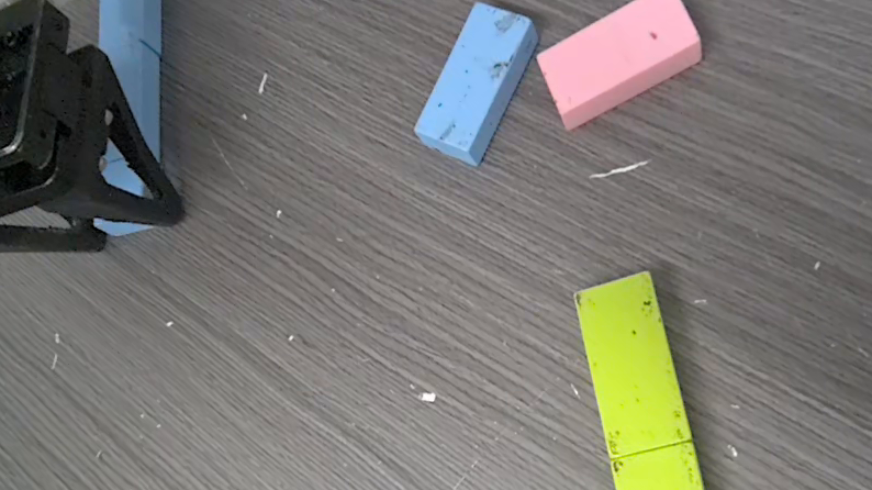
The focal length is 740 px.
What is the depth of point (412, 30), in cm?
35.2
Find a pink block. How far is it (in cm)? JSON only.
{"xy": [619, 57], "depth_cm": 29.6}
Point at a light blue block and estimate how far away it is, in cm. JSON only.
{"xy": [494, 47], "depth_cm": 31.5}
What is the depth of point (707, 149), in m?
0.292
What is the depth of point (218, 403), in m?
0.340
